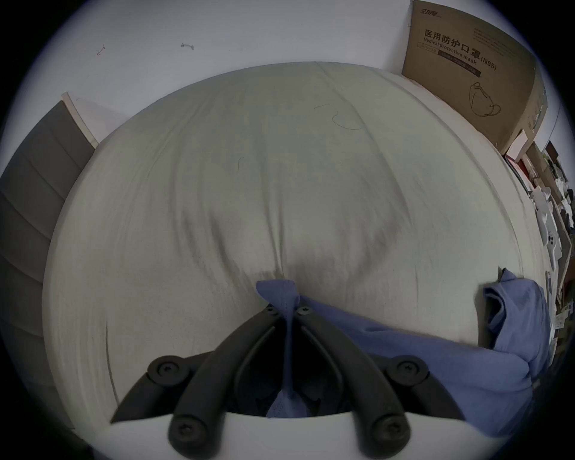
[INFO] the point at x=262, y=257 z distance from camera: 10.9cm
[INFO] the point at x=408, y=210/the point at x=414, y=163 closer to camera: the point at x=408, y=210
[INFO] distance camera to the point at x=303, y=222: 11.9cm
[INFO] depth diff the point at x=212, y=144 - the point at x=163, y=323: 8.5cm
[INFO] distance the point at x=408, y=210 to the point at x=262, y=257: 12.4cm
